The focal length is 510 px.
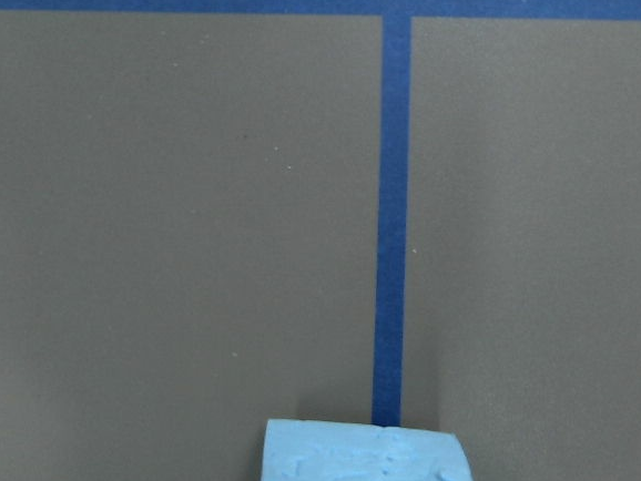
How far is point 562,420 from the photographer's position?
0.181 metres

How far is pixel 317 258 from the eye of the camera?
0.590 ft

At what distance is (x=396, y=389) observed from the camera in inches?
7.11

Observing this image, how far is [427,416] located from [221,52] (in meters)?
0.147

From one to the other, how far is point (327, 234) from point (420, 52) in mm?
71

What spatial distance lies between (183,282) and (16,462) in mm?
88

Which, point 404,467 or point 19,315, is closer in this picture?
point 404,467

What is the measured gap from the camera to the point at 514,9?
0.178m

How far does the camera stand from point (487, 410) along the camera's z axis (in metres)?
0.181

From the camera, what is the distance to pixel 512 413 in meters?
0.181

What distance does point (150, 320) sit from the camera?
180 millimetres

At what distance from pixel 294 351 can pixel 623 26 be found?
16.2cm

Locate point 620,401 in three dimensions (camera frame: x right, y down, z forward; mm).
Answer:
(105, 57, 181)

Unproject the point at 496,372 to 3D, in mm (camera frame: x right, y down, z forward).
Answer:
(62, 46, 180)

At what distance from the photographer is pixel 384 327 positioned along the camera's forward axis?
18.0cm

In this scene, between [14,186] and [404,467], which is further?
[14,186]

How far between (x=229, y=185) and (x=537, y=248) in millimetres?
110

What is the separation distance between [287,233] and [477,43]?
9.4cm

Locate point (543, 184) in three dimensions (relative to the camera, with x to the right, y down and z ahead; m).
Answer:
(0.078, -0.020, 0.179)

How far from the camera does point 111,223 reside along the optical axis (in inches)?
7.07

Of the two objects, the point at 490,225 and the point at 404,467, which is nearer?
the point at 404,467
